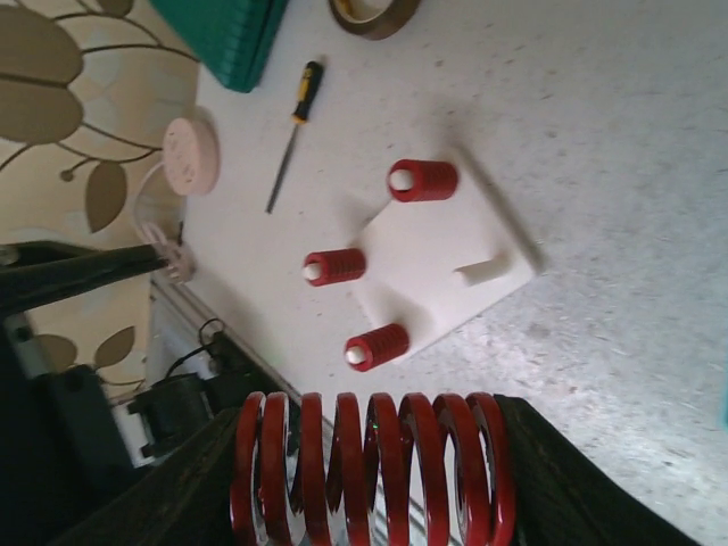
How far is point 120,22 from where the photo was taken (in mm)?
559

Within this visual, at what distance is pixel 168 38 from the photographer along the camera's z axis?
605 mm

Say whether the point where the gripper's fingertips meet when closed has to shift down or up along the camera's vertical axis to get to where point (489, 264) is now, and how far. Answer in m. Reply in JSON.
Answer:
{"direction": "up", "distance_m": 0.038}

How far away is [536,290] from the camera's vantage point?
0.32 m

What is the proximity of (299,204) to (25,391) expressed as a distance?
1.094 feet

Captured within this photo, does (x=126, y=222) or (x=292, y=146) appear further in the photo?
(x=126, y=222)

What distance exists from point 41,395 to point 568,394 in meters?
0.31

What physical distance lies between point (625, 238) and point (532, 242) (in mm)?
58

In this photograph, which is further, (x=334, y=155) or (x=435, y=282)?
(x=334, y=155)

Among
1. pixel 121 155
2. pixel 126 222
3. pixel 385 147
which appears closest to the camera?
pixel 385 147

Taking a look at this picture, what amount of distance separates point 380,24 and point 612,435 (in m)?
0.35

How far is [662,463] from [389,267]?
0.24 metres

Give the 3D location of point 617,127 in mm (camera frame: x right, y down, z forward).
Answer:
(159, -88, 271)

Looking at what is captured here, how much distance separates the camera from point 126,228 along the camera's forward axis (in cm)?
67.4

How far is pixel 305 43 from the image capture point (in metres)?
0.43

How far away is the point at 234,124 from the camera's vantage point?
531 mm

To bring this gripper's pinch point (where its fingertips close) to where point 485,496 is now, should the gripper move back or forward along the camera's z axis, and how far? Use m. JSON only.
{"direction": "back", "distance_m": 0.036}

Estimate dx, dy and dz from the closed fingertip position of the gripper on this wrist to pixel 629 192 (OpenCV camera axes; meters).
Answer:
(0.165, -0.081, 0.175)

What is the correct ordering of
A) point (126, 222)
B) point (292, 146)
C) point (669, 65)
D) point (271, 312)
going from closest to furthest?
point (669, 65)
point (292, 146)
point (271, 312)
point (126, 222)

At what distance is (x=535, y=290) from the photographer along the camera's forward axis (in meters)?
0.32

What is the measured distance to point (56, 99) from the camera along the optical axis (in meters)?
0.55

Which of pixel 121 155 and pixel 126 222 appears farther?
pixel 126 222

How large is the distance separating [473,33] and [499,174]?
4.16 inches

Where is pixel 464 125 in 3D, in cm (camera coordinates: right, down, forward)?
(7.9, -11.1, 33.7)

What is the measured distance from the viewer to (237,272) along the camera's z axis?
57.0 cm

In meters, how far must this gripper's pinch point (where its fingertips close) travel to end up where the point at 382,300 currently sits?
0.31

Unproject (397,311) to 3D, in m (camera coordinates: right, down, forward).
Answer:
(0.033, 0.035, 0.393)
